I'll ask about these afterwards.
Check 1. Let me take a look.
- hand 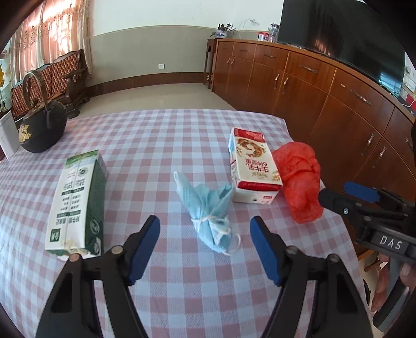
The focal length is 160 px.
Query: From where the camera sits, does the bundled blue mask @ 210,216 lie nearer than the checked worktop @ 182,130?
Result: Yes.
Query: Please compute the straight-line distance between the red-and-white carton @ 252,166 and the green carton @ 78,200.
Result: approx 18.7 cm
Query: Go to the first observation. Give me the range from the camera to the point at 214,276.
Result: About 12.1 cm.
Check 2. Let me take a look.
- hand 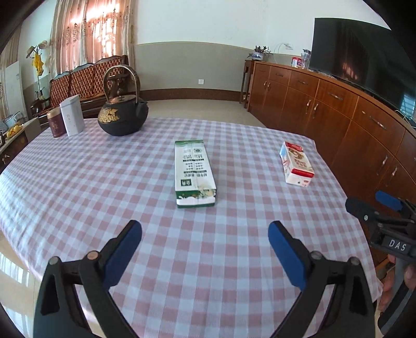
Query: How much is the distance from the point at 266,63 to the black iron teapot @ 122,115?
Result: Just about 183.0 cm.
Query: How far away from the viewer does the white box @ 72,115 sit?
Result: Close to 35.7 cm.
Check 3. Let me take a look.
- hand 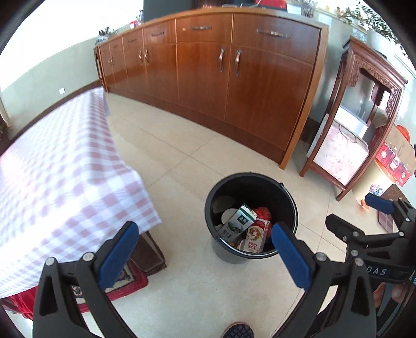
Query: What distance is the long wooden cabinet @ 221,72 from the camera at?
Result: Maybe 68.4 cm.
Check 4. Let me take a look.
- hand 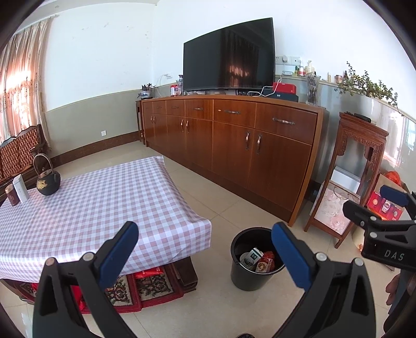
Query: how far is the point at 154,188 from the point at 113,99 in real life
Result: Around 256.5 cm.
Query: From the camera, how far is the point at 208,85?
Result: It's about 142.9 cm away.
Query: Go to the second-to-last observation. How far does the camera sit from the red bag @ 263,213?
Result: 47.0 cm or so.
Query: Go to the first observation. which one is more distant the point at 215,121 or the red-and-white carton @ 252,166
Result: The point at 215,121, I'd say.
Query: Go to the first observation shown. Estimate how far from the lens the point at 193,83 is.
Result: It's 221.4 cm away.
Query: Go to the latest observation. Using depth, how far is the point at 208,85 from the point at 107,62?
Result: About 202.5 cm apart.
